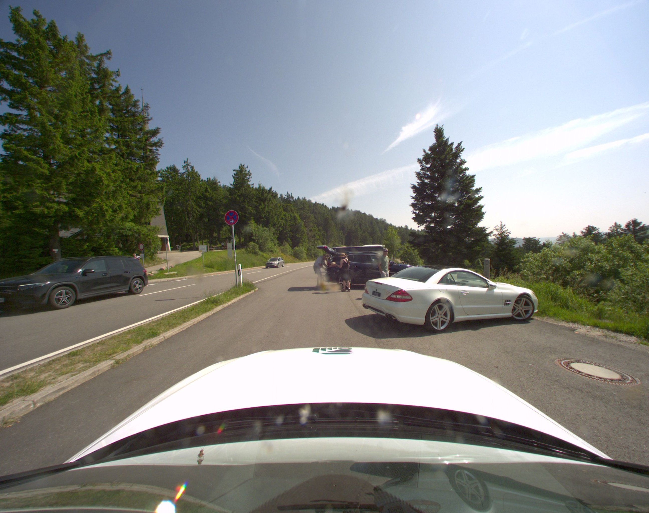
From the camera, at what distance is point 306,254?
2901 inches

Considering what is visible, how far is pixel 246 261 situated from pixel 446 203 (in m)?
30.9

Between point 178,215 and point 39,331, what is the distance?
207 feet

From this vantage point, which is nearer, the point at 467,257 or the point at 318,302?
the point at 318,302

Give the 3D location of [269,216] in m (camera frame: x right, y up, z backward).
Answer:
(-14.75, 9.49, -60.34)

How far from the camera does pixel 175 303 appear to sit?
7882mm

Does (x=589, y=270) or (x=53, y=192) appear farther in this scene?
(x=53, y=192)

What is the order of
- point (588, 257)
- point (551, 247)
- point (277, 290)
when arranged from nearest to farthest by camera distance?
point (277, 290)
point (588, 257)
point (551, 247)

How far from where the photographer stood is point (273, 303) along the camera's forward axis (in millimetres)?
7770

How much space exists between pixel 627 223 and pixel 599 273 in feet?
312

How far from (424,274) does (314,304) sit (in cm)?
351

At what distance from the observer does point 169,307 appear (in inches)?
294

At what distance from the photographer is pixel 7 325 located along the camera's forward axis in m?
5.74

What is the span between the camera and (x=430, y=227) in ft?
59.0

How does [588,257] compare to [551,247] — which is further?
[551,247]

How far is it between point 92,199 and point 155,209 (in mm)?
9278

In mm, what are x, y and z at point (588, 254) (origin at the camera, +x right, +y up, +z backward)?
(20031, 47, -18772)

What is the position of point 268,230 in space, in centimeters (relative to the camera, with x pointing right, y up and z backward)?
(-1300, 528, -5201)

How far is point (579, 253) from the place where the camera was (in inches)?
747

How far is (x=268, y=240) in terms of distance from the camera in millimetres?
54024

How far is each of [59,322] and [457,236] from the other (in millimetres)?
19272

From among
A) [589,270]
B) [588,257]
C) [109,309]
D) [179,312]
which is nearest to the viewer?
[179,312]

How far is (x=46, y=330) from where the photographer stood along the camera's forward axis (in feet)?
16.9
